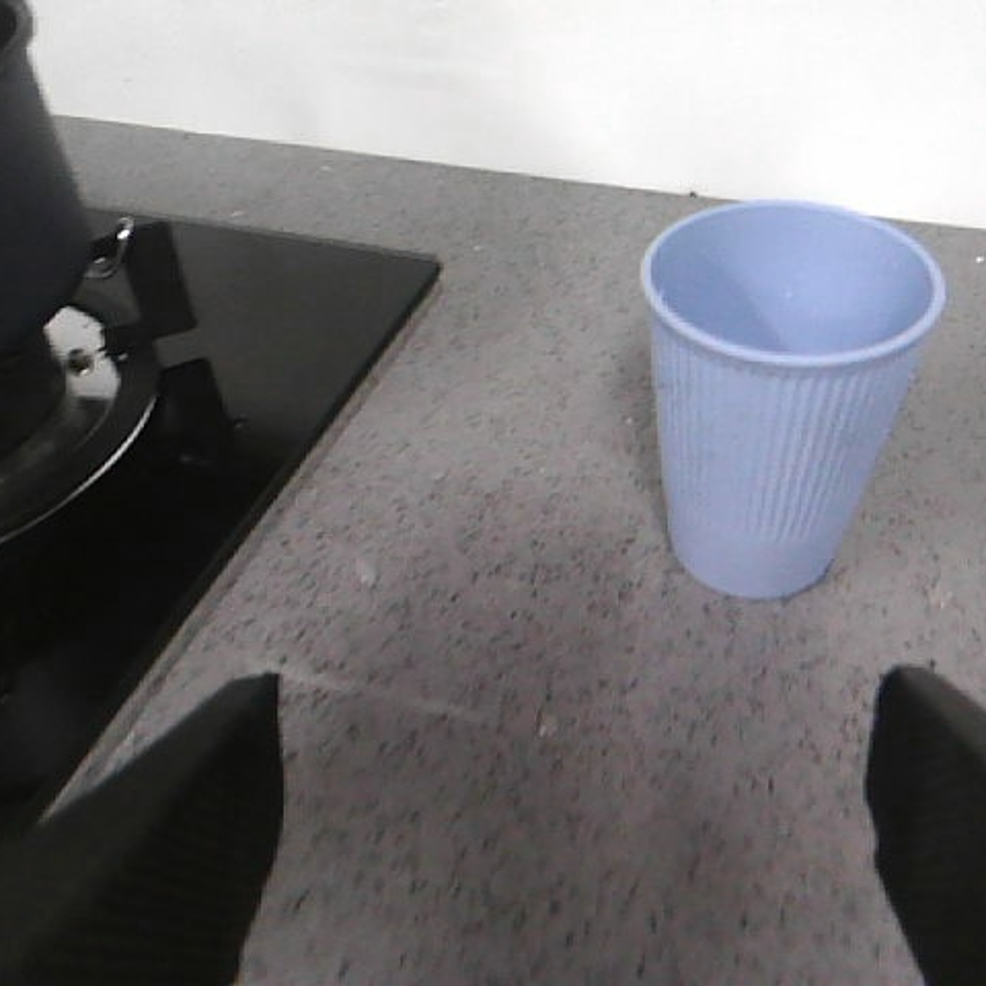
### Horizontal alignment with the light blue ribbed cup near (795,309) requires moving which way, left or right? Reply in plain English.
In this image, the light blue ribbed cup sits on the gripper's right.

### Is the pot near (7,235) at a distance of less than 20 centimeters from the tips of the gripper fingers?
No.

### With 28 centimeters more along my pointing direction, would I still be short of the light blue ribbed cup?
No.

